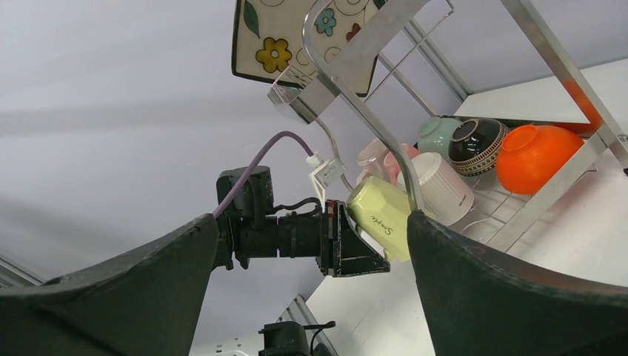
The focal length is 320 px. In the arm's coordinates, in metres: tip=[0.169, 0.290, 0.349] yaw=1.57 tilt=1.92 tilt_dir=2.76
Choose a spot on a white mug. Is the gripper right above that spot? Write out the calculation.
White mug: pixel (446, 190)
Spot straight below the gripper: below the picture
Error right in the picture ≈ 0.057 m
Error up in the picture ≈ 0.310 m
Picture right, in the arm's axes = (cos(yaw), sin(yaw)) = (cos(1.57), sin(1.57)) = (0.001, 1.000)
Picture up, in the arm's axes = (-sin(yaw), cos(yaw)) = (-1.000, 0.001)
Move = error right * picture right + error up * picture up = 0.057 * (0.001, 1.000) + 0.310 * (-1.000, 0.001) = (-0.310, 0.057) m
Target = tip + move = (0.169, 0.290) + (-0.310, 0.057) = (-0.141, 0.347) m
Length of the move = sqrt((-0.310)^2 + 0.057^2) = 0.315 m
Lined up (within 0.02 m)? 0.315 >= 0.02, so no
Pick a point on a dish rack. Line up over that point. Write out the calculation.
Dish rack: pixel (513, 216)
Spot straight below the gripper: below the picture
Error right in the picture ≈ 0.094 m
Error up in the picture ≈ 0.218 m
Picture right, in the arm's axes = (cos(yaw), sin(yaw)) = (cos(1.57), sin(1.57)) = (0.001, 1.000)
Picture up, in the arm's axes = (-sin(yaw), cos(yaw)) = (-1.000, 0.001)
Move = error right * picture right + error up * picture up = 0.094 * (0.001, 1.000) + 0.218 * (-1.000, 0.001) = (-0.218, 0.094) m
Target = tip + move = (0.169, 0.290) + (-0.218, 0.094) = (-0.049, 0.384) m
Length of the move = sqrt((-0.218)^2 + 0.094^2) = 0.237 m
Lined up to begin with (within 0.02 m)? 0.237 >= 0.02, so no
